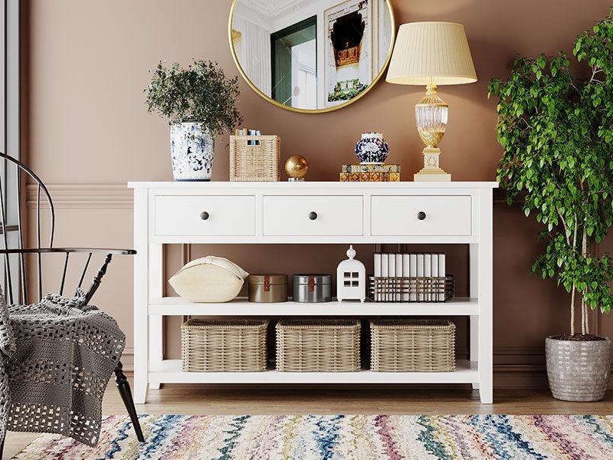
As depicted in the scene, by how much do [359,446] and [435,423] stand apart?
0.40 m

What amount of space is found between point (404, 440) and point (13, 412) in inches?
49.7

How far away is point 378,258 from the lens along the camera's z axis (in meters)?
3.09

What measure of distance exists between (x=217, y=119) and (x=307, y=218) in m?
0.59

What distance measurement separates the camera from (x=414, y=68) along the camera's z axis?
307 cm

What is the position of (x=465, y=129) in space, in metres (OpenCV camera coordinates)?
(0.73, -0.46, 3.39)

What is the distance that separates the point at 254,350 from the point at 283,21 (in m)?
1.51

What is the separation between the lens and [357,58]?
3.37m

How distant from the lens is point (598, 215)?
319 cm

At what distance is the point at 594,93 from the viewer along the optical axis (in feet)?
10.1

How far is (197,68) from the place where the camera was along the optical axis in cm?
316

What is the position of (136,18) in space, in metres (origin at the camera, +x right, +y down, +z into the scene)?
(-0.79, -0.98, 3.40)

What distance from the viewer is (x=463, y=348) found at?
3.40 meters

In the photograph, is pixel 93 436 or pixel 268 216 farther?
pixel 268 216

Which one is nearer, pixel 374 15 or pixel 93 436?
pixel 93 436

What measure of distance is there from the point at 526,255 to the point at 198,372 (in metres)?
1.57

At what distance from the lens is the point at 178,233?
299 centimetres

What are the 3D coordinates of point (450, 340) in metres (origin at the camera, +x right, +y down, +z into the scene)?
(0.60, 0.46, 3.04)

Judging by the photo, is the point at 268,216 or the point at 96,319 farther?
the point at 268,216

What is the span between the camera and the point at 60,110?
3.42m

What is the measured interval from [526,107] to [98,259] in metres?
2.02
